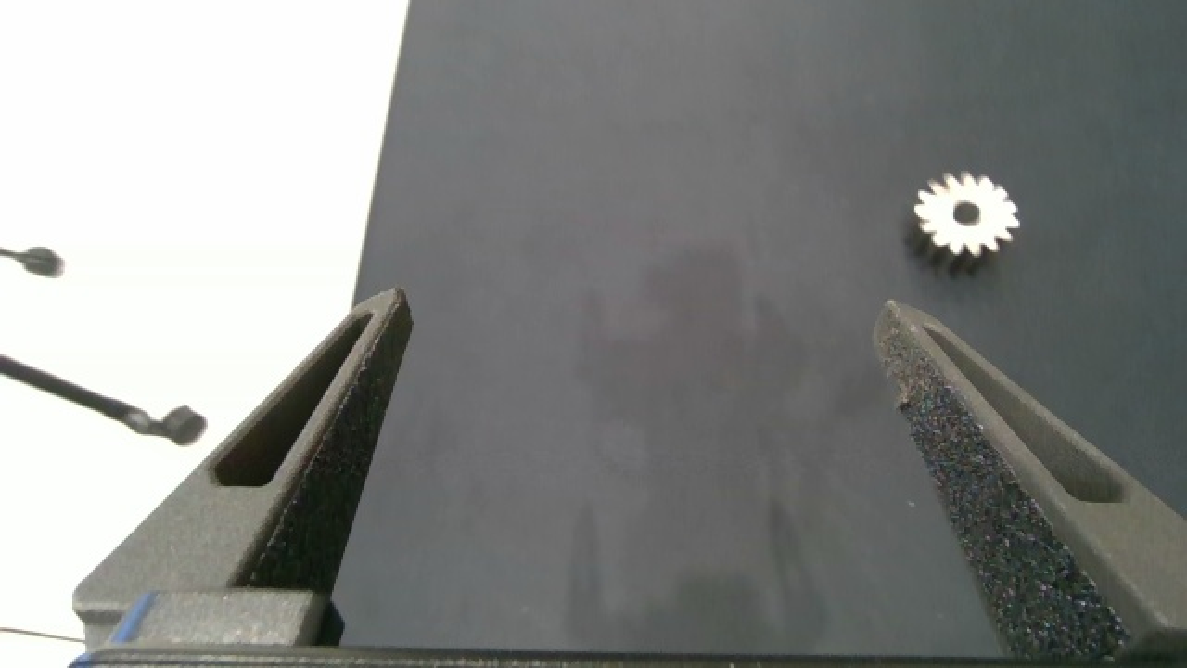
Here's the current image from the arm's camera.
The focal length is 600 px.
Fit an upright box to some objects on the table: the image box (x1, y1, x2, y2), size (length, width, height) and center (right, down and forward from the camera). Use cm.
- silver metal gear: [913, 173, 1020, 269], [5.2, 4.9, 3.0], [20.9, -6.1, 34.6] cm

